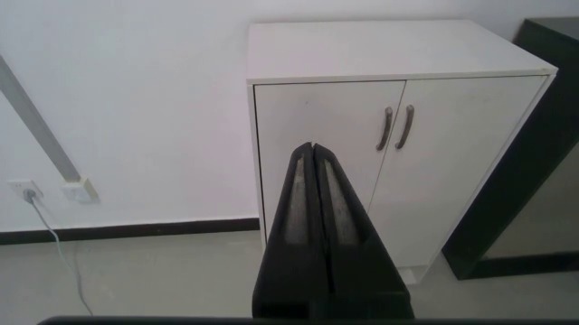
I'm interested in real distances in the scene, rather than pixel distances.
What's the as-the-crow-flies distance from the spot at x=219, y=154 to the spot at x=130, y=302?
571 mm
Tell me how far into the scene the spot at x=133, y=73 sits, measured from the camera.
694 mm
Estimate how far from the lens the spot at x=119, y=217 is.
1026 mm
